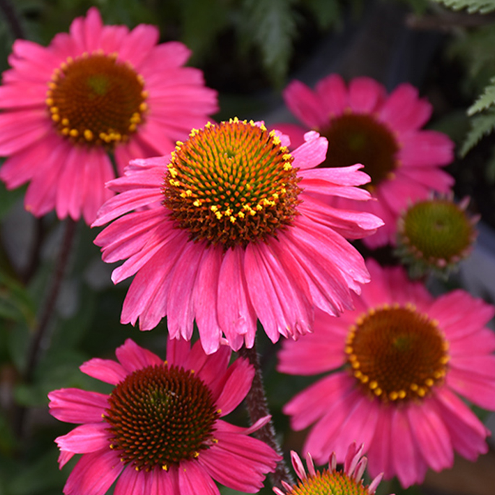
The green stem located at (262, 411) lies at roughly 22.8 centimeters from the camera.
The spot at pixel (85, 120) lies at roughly 29.8 centimeters from the camera.
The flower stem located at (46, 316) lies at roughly 33.9 centimeters from the camera.
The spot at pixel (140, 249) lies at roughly 22.0 centimeters from the camera.
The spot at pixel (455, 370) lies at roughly 30.8 centimeters from the camera.
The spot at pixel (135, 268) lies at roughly 21.6 centimeters from the camera.
